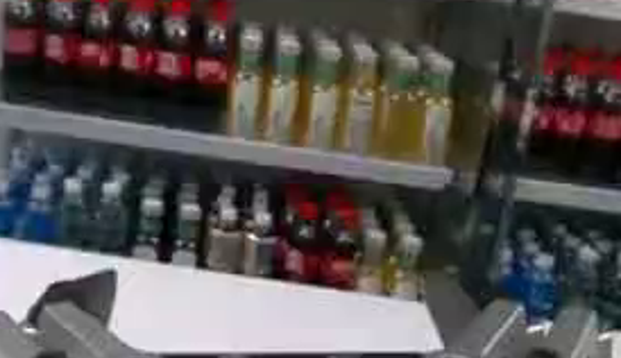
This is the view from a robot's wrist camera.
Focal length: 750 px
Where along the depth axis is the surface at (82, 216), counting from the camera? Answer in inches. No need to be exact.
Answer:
55 in.
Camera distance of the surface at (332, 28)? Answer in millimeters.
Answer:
1702 mm.
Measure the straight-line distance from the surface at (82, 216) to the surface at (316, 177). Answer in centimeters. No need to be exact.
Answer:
49 cm.
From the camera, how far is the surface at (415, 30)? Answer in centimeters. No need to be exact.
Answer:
174 cm.
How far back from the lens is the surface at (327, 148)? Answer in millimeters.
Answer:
1435 mm.
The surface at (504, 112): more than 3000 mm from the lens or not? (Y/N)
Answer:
N.
